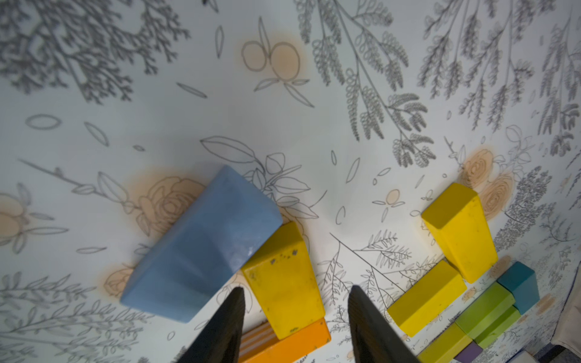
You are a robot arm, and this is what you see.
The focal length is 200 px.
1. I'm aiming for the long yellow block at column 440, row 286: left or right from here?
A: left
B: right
B
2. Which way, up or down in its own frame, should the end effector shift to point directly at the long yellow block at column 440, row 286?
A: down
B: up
A
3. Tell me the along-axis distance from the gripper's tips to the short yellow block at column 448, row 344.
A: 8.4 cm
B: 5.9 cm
B
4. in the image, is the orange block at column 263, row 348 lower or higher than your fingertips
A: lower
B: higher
A
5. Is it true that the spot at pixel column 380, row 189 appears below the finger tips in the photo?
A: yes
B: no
B
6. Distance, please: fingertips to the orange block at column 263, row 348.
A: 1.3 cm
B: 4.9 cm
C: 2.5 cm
B
